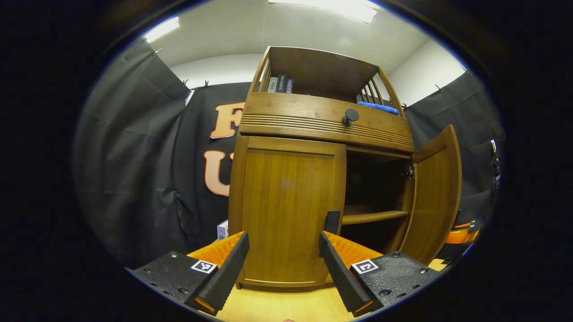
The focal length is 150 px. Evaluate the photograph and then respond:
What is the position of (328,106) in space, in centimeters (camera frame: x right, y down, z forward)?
(11.4, -17.1, 33.6)

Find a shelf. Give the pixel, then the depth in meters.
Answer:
[374, 217], 0.325 meters

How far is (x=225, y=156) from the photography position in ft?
2.620

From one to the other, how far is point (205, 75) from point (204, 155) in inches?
40.95

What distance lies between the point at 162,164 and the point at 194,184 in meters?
0.257

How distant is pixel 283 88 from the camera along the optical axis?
1.776ft

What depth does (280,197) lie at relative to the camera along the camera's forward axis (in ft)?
1.003

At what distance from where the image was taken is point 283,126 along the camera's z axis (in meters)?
0.318

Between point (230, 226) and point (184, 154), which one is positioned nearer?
point (230, 226)

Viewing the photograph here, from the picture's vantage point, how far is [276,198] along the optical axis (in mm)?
305

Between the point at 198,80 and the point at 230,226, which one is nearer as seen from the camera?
the point at 230,226

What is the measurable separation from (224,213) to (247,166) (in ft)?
2.103

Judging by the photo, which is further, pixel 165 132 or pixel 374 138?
pixel 165 132

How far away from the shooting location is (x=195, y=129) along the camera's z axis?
806 millimetres

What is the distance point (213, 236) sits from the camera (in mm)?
757

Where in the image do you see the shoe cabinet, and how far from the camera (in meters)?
(322, 120), 0.326 meters

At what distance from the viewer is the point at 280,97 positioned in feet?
1.092

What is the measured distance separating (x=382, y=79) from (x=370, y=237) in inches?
33.66

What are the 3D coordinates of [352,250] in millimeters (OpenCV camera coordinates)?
(57, 83, 90)
